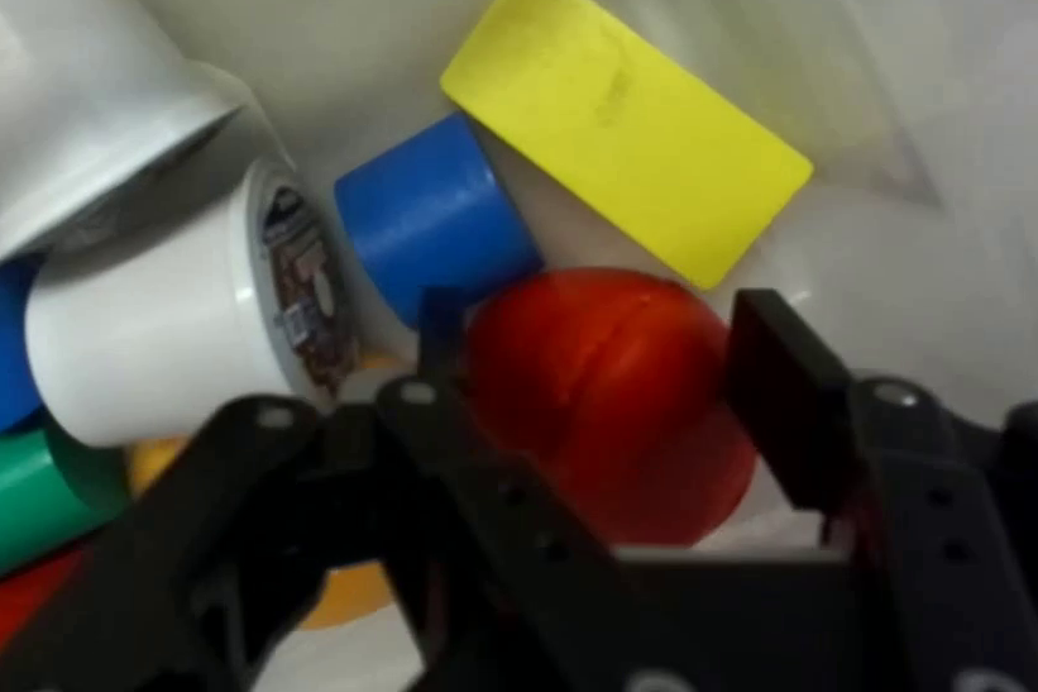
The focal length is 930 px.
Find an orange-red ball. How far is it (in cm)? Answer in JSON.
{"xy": [608, 421], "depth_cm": 15.7}
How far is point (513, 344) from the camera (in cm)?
16.7
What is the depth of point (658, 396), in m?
0.16
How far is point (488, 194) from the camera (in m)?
0.17
